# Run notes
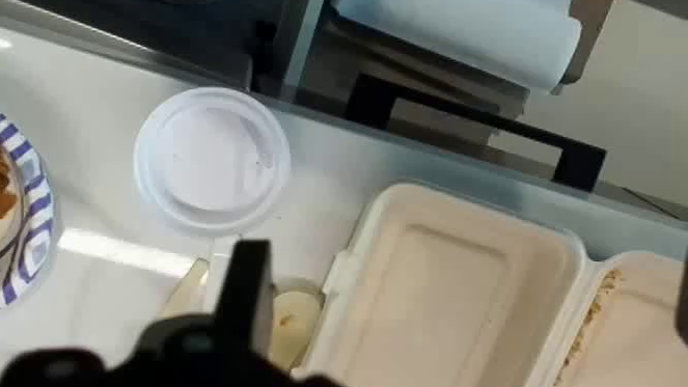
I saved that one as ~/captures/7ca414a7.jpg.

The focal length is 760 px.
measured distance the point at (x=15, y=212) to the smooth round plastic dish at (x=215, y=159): 12cm
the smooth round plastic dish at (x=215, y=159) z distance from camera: 47cm
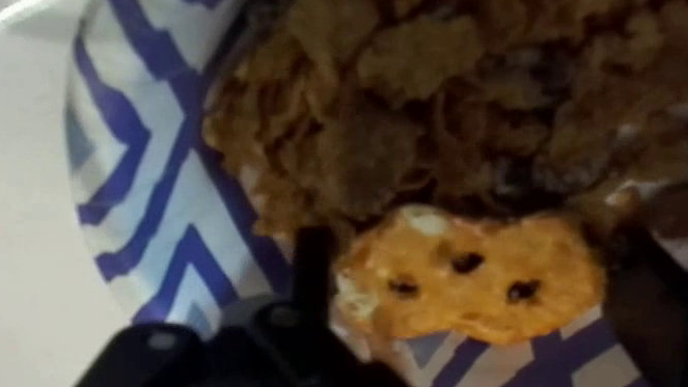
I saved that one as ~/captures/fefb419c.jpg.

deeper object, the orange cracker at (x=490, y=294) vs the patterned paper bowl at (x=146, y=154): The orange cracker
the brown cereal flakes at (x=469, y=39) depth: 13cm
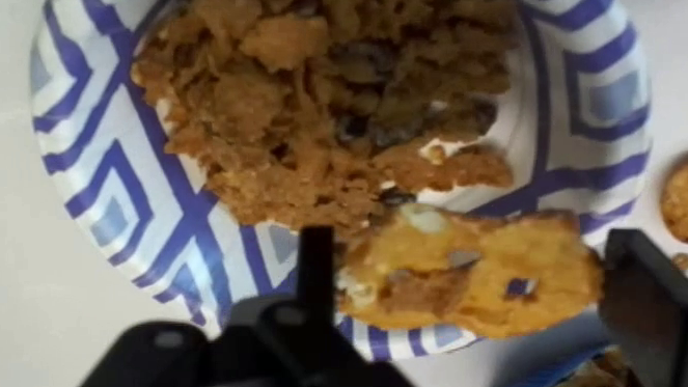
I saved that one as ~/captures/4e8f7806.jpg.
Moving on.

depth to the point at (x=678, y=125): 21cm
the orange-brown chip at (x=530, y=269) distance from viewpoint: 16cm
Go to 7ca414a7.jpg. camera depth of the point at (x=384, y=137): 49cm
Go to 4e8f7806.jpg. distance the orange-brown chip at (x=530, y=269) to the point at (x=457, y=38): 6cm
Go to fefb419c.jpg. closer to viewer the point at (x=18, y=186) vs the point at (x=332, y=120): The point at (x=332, y=120)
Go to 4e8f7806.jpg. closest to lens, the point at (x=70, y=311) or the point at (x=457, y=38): The point at (x=457, y=38)
